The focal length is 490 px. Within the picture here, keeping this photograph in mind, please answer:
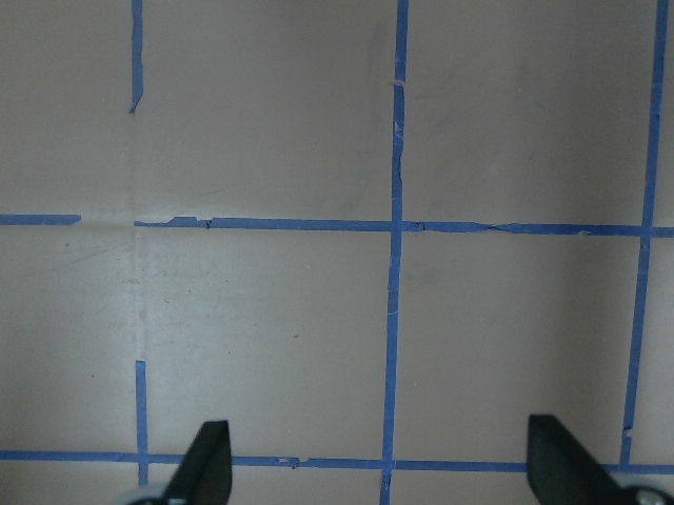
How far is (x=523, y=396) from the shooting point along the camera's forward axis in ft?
1.584

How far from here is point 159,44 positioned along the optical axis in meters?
0.451

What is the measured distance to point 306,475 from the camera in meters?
0.494

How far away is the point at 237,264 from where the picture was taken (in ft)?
1.548

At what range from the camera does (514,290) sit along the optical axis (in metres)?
0.472

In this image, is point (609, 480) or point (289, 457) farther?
point (289, 457)

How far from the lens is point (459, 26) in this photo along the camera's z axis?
1.464ft

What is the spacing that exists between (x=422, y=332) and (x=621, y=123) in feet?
0.885

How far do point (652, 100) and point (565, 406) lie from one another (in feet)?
0.994

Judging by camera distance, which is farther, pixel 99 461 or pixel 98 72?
pixel 99 461

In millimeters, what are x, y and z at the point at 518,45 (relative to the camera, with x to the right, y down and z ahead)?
(164, -190, 448)

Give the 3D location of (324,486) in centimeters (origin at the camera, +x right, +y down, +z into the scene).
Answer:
(-1.5, 23.7, 49.5)

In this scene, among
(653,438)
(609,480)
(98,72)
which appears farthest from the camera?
(653,438)

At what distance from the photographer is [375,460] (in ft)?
1.613

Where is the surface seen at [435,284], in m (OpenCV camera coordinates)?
(0.093, 0.031, 0.472)

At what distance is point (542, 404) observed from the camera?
48.4 centimetres

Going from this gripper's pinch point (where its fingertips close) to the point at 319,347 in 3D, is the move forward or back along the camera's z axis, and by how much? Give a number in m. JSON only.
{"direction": "forward", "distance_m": 0.320}

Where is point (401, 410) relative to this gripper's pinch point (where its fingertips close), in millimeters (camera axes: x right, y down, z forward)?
(50, 100, 326)

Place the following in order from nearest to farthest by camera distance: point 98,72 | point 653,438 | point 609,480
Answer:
point 609,480 → point 98,72 → point 653,438

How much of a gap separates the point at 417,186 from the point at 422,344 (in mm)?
153

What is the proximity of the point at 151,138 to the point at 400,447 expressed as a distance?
0.386m

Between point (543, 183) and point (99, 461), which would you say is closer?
point (543, 183)

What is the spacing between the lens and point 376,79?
0.452 m

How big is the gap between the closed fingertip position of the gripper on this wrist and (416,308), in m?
0.321

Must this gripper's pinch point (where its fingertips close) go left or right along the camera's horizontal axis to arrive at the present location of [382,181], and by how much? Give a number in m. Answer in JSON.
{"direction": "right", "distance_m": 0.029}

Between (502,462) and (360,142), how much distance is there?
0.347 metres

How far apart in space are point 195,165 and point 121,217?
3.43 inches
